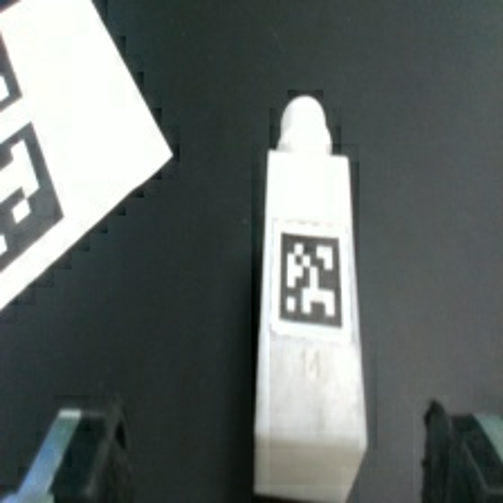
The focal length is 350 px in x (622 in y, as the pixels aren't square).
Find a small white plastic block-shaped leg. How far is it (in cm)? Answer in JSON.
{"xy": [311, 421], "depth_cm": 9.8}
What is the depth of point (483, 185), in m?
0.17
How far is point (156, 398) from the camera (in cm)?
13.3
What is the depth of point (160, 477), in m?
0.12
